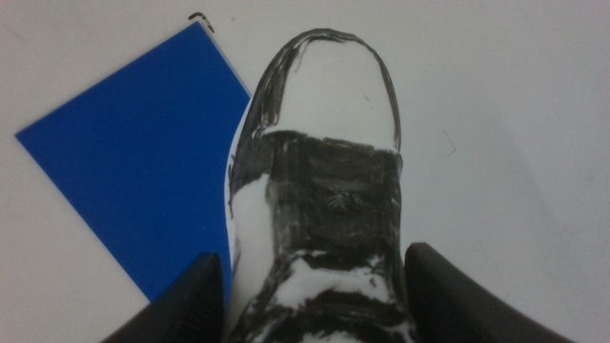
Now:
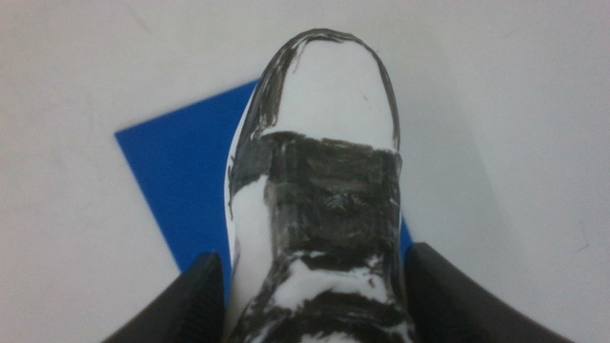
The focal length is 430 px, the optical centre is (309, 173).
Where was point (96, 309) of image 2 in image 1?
[37, 293]
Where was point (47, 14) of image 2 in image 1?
out of view
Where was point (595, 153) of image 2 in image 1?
[439, 73]
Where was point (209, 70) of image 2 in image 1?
[85, 67]
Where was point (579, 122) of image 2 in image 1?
[419, 49]
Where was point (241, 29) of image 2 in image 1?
[105, 27]
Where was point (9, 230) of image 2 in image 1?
out of view
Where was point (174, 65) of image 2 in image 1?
[53, 69]
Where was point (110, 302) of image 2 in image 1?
[47, 284]
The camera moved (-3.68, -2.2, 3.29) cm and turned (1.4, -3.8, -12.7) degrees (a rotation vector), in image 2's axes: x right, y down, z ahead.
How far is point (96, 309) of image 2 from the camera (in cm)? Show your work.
In image 1: (37, 293)
Lens distortion: small
Without the rotation = (37, 293) rotated by (-1.4, 3.8, 12.7) degrees = (54, 242)
Disparity in y = 242 - 309 = -67 px
Pixels from centre = 242 - 173 = 69 px
Depth = (focal length * move down - pixels from centre * move ahead) / disparity = (430 * (-2.2) - 69 * 3.29) / (-67) = (-946 - 227.01) / (-67) = -1173.01 / (-67) = 17.5 cm
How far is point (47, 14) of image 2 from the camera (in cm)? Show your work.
In image 1: out of view, so can't triangulate
Estimated depth ~ 16.0 cm
